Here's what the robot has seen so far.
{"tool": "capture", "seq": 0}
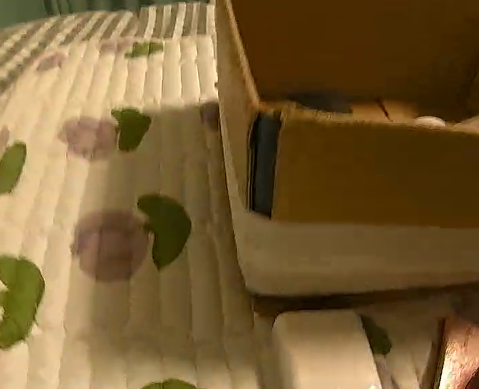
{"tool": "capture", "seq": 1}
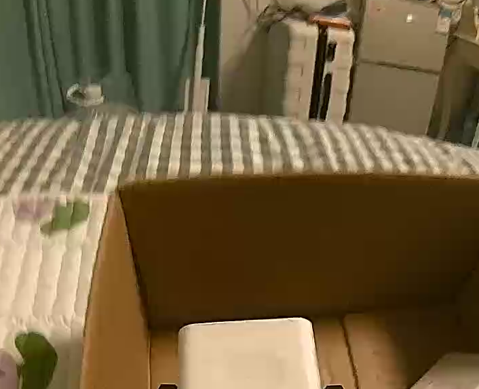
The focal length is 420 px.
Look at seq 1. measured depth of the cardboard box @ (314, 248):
20.7 centimeters
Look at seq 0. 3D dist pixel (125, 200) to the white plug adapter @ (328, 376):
14.4 centimeters
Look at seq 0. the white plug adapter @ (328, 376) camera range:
14.8 centimeters
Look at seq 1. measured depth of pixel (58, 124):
42.9 centimeters
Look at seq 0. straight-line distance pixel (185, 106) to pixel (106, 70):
8.7 centimeters
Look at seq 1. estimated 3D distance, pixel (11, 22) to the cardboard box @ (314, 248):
190.2 centimeters
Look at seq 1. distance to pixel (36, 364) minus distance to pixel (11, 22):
-135.3 centimeters
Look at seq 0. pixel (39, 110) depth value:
27.3 centimeters
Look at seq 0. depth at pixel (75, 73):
32.4 centimeters
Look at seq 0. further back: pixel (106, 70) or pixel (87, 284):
Pixel (106, 70)
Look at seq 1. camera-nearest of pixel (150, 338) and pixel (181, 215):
Pixel (181, 215)
